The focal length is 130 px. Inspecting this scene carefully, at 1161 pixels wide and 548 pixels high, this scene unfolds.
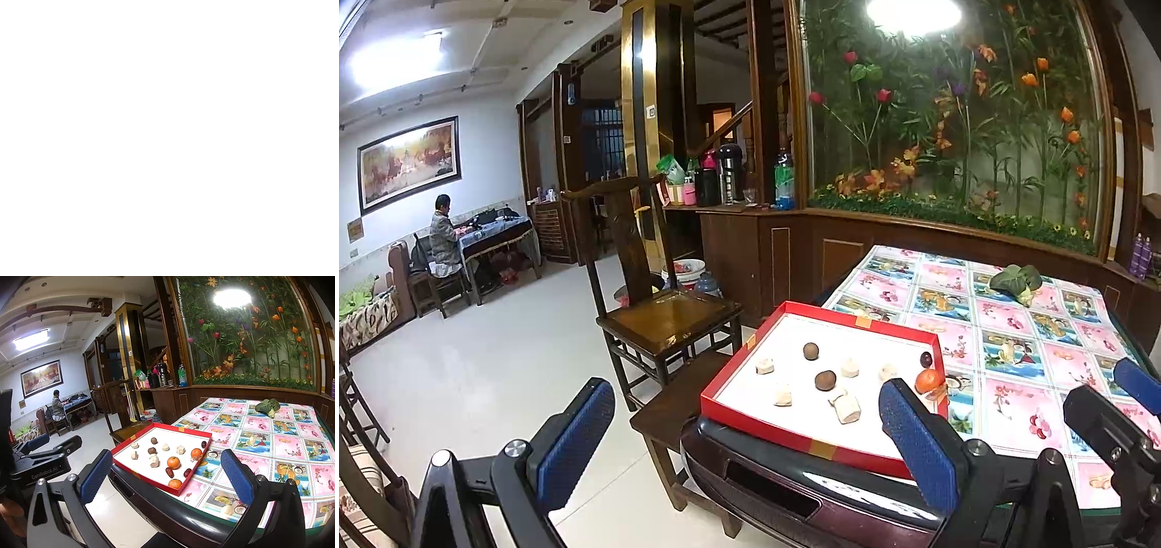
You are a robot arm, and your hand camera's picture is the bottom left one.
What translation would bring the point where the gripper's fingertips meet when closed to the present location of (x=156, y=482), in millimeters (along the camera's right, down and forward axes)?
(-23, 116, 129)

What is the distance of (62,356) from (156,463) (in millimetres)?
5526

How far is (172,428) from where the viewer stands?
516 mm

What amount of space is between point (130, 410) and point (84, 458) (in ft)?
3.92

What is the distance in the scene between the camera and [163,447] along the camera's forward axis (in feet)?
1.33

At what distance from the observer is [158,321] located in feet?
12.34

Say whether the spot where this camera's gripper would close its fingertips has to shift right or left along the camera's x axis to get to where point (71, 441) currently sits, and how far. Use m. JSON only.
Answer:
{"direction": "left", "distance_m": 0.123}

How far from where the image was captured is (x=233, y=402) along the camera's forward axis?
0.72 m

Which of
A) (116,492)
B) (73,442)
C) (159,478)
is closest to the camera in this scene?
(73,442)

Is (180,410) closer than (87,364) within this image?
Yes

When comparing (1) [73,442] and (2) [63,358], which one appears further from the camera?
(2) [63,358]

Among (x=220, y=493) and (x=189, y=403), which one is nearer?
(x=220, y=493)

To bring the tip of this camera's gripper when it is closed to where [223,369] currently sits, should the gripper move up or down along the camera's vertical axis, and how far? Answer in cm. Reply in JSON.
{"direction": "up", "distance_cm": 57.6}

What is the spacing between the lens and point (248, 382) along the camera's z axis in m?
1.25

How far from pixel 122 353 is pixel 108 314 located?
903 mm

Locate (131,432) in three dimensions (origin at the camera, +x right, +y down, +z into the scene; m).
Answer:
(-0.343, 0.176, 1.223)

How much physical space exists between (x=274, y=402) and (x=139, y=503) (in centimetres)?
70.0

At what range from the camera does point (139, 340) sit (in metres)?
2.13

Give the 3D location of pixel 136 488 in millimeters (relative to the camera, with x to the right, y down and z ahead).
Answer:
(-74, 186, 278)

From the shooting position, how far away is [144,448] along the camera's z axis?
426mm

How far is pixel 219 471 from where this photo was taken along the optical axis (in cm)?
29.0

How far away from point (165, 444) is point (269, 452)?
34.7 centimetres

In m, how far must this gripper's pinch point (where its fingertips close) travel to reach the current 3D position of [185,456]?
0.26

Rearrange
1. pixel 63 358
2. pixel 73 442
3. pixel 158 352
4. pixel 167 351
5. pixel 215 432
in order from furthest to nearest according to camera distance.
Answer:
pixel 158 352
pixel 63 358
pixel 167 351
pixel 215 432
pixel 73 442

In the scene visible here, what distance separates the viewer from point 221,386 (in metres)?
1.40

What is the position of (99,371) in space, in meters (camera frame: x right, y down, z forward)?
(-1.997, -1.287, 3.373)

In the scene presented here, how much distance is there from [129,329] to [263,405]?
235.0cm
